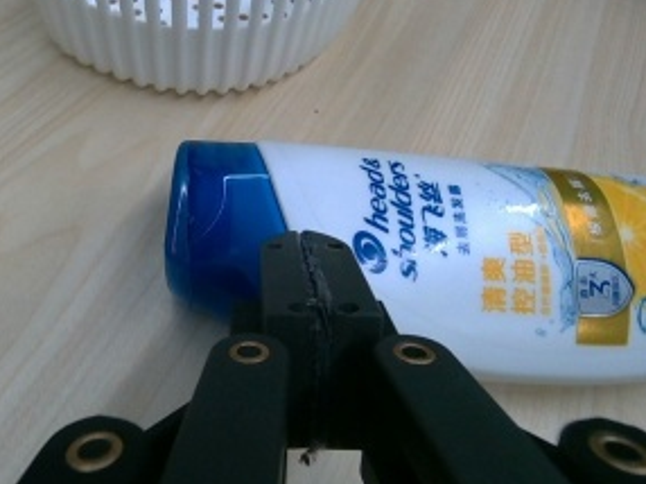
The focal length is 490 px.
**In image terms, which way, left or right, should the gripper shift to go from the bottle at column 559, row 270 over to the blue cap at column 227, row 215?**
left

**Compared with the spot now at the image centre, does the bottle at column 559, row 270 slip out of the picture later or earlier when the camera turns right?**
later

